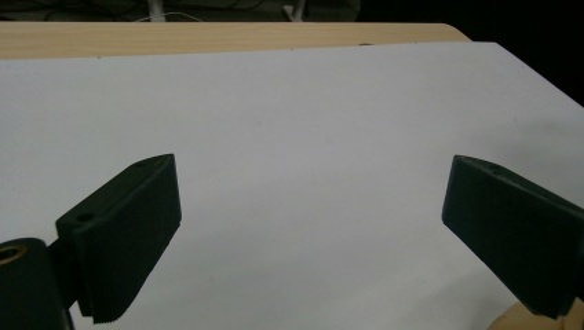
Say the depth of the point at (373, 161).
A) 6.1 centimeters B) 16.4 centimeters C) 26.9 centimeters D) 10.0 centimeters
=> C)
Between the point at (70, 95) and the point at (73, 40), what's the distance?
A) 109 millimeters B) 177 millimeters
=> A)
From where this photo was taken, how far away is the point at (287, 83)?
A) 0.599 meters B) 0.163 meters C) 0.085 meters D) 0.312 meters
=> D)
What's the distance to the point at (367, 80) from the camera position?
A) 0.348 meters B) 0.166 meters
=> A)
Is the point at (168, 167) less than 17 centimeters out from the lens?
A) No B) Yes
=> B)
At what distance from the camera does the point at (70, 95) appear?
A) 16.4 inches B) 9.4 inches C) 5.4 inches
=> B)
